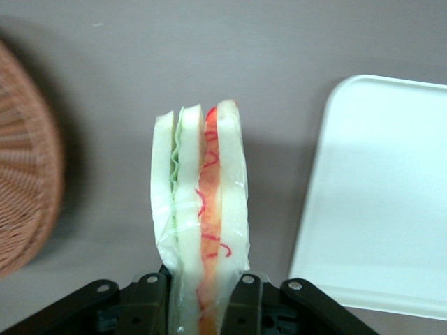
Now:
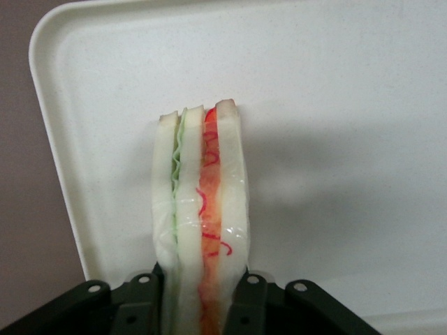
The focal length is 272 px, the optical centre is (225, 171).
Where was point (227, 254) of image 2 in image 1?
moved
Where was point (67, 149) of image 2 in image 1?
[319, 151]
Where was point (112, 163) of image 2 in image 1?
[340, 166]
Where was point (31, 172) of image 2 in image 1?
[286, 158]
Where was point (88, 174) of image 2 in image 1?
[323, 169]
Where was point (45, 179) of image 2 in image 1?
[293, 165]
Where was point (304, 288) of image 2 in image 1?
on the gripper
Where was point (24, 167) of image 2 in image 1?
[283, 154]
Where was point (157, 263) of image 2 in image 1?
on the gripper
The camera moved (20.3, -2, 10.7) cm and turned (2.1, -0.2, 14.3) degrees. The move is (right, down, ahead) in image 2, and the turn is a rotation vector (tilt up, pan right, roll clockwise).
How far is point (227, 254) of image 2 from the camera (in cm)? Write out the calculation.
Same point in image 1: it moved, so can't triangulate
Estimated depth ≈ 12.1 cm
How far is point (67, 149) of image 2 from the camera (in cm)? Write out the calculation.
Same point in image 1: (319, 151)
Lens distortion: small
Corrected for the turn = (319, 151) rotated by (-2.1, 0.2, -14.3) degrees = (313, 138)
Shift in x = 313 - 67 = 246 px
Pixels from centre = 313 - 225 = 88 px
Depth = (focal length * move right - pixels from centre * move ahead) / shift = (272 * 20.3 - 88 * 10.7) / 246 = (5521.6 - 941.6) / 246 = 4580 / 246 = 18.6 cm
